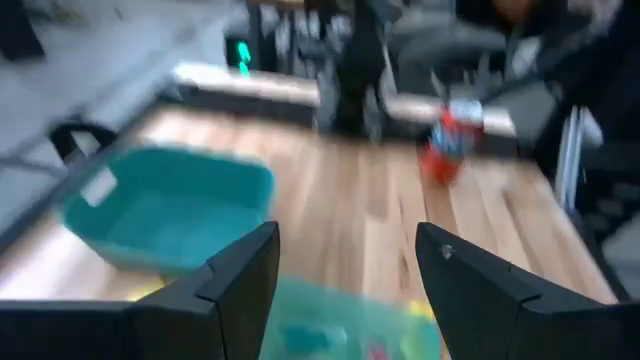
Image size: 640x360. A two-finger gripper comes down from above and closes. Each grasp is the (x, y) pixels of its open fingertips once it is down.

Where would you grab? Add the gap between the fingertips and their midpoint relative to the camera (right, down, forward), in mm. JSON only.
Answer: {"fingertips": [[172, 257], [173, 297]], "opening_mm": 50, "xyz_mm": [-158, 99, 340]}

